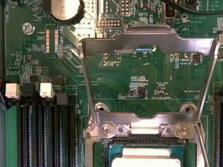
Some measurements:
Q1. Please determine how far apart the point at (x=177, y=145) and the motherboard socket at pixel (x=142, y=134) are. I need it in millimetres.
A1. 22 mm.

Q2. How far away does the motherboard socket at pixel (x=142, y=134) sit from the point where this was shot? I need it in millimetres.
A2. 155 mm.

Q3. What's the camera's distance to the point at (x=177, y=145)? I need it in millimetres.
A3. 152 mm.

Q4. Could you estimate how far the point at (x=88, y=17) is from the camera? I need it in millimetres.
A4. 167 mm.

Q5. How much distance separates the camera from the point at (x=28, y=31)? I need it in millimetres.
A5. 170 mm.

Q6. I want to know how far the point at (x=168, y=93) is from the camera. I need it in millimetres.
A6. 160 mm.

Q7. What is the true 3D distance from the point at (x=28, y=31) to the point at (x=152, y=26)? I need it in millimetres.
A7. 94 mm.

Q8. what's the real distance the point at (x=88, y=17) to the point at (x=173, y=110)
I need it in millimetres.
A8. 79 mm.

